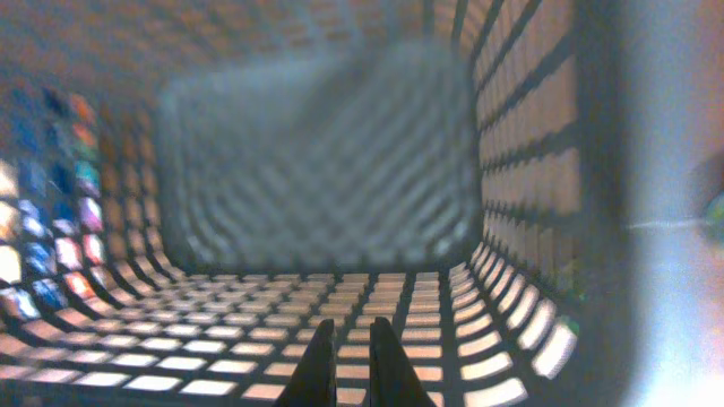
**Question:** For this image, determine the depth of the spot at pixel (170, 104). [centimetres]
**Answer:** Approx. 42.0 cm

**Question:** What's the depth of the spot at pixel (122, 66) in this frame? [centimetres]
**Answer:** Approx. 37.1 cm

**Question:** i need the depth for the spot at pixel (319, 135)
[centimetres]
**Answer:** Approx. 38.8 cm

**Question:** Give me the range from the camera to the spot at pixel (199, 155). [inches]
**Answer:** Approx. 16.6 in

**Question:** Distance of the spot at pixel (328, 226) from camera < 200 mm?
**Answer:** No

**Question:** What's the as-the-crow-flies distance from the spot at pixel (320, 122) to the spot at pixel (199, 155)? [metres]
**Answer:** Approx. 0.150 m

